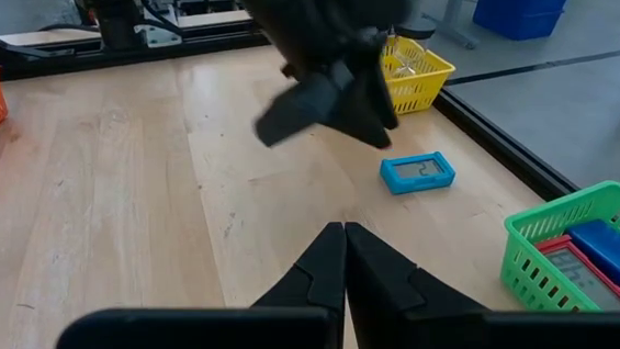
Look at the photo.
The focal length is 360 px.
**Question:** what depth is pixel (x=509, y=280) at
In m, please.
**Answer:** In camera coordinates, pixel (x=509, y=280) has a depth of 0.258 m.

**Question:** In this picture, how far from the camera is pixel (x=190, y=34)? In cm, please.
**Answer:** In camera coordinates, pixel (x=190, y=34) has a depth of 57.8 cm.

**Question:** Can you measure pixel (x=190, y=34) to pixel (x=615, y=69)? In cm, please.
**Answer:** The Euclidean distance from pixel (x=190, y=34) to pixel (x=615, y=69) measures 289.6 cm.

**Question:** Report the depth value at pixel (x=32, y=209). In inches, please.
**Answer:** Seen from the camera, pixel (x=32, y=209) lies at a depth of 12.4 in.

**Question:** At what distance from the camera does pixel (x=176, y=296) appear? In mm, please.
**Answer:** Pixel (x=176, y=296) is at a depth of 257 mm.

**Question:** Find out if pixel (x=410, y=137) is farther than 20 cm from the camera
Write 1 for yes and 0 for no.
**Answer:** 1

